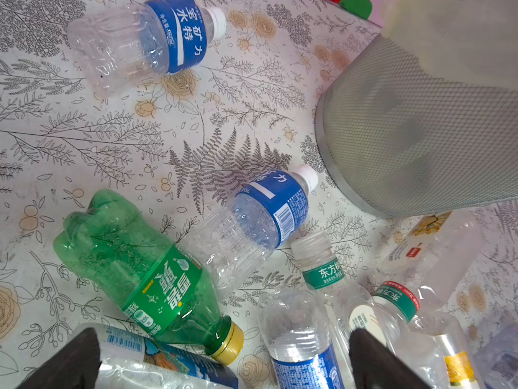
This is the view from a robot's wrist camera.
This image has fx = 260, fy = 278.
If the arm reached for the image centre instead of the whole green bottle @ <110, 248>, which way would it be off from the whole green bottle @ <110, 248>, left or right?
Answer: right
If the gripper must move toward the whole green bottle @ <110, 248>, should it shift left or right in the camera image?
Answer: left
